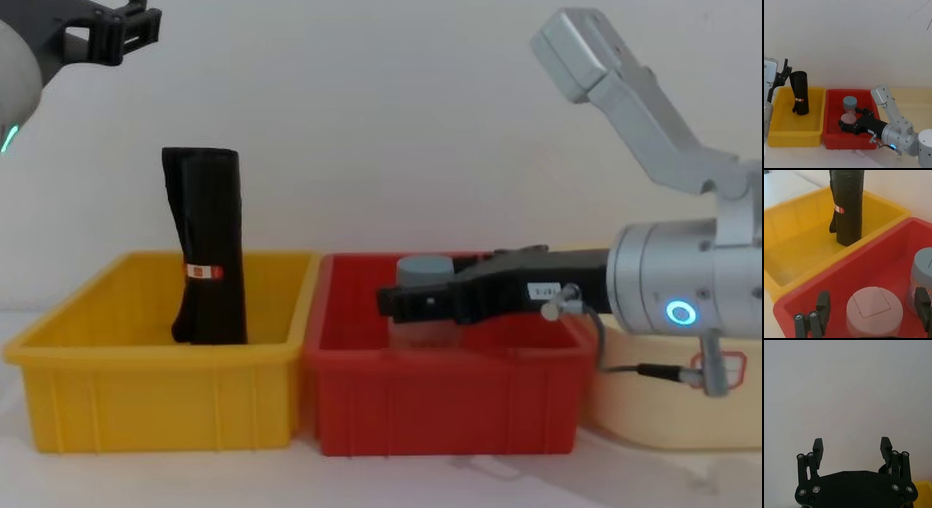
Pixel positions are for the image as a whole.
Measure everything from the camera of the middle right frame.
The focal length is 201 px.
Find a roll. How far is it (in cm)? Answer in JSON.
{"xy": [847, 191], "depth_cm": 28.7}
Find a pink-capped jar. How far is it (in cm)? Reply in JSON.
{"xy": [874, 311], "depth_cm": 17.0}
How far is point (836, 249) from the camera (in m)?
0.356
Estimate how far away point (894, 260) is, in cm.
32.2
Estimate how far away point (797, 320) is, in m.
0.145
